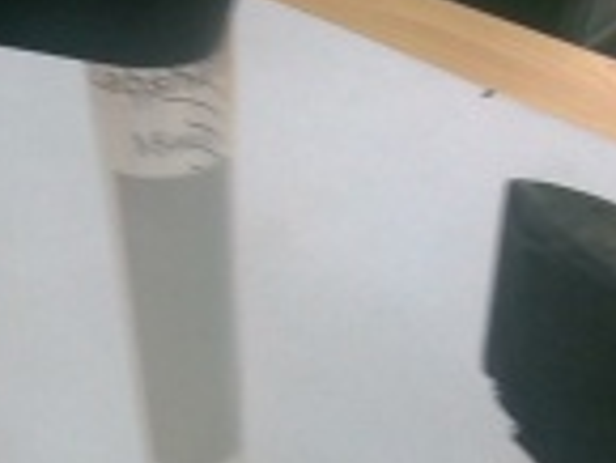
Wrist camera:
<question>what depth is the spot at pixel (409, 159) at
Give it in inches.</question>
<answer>15.2 inches</answer>
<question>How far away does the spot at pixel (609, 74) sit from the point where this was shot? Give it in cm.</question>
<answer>49.1 centimeters</answer>
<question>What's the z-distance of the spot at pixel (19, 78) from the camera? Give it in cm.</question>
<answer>42.4 centimeters</answer>
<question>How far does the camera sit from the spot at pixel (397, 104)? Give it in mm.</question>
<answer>420 millimeters</answer>
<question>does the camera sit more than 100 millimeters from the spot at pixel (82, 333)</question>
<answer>Yes</answer>
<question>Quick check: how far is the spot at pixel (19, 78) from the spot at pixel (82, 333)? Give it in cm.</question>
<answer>17.7 centimeters</answer>
